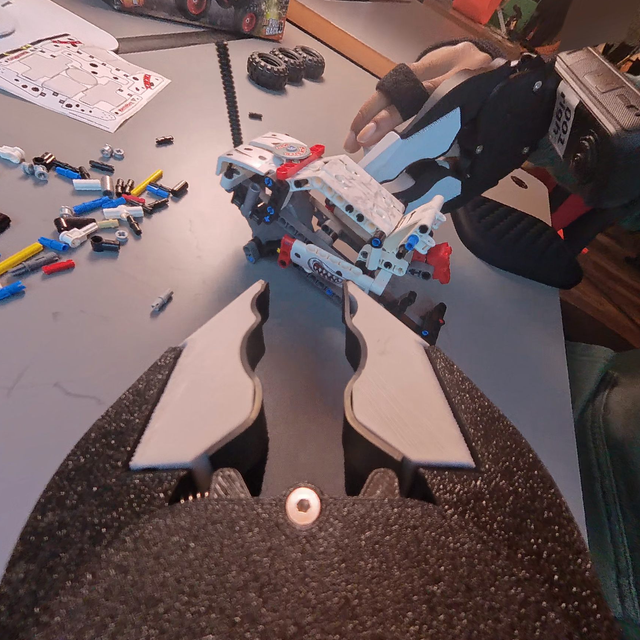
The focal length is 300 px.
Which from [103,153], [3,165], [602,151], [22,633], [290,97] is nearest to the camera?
[22,633]

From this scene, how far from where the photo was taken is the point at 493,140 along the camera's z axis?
21.5cm

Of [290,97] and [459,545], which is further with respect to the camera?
[290,97]

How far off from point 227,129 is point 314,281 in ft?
0.724

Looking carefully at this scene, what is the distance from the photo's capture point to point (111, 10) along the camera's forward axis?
374 millimetres

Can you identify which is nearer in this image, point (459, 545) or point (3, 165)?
point (459, 545)

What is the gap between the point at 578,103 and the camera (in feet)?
0.581

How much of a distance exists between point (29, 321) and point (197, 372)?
5.59 inches

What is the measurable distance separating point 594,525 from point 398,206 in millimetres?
264

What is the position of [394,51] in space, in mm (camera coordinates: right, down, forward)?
(158, -572, 637)

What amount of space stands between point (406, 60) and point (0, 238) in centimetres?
75.6

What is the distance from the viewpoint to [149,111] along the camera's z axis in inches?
11.45

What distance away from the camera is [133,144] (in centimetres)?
25.8

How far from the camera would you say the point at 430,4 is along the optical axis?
2.039 meters

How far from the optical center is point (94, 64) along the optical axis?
0.948 ft

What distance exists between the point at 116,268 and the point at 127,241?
0.085 feet

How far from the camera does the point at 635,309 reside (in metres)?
2.108

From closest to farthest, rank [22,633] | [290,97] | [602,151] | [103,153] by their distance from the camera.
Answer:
[22,633], [602,151], [103,153], [290,97]

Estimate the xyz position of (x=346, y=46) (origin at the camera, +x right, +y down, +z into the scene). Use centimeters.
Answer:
(5.0, -54.5, 59.3)

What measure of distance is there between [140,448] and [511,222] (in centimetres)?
46.5

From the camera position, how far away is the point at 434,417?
74 mm

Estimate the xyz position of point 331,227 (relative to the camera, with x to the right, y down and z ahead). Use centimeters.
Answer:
(0.6, -5.6, 17.9)

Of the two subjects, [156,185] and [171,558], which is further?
[156,185]
